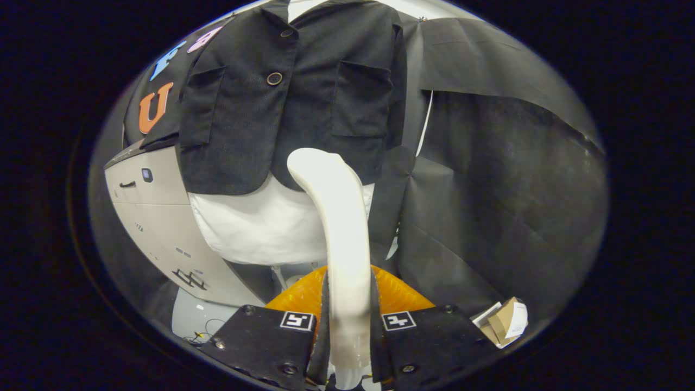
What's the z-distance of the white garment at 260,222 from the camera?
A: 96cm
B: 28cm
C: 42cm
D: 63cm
B: 28cm
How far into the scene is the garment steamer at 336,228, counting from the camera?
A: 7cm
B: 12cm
B: 12cm
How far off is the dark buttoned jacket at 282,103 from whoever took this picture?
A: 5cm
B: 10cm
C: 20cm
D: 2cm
C: 20cm
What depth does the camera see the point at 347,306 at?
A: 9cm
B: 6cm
A: 9cm
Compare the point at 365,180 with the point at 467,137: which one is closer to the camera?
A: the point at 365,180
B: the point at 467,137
A: the point at 365,180
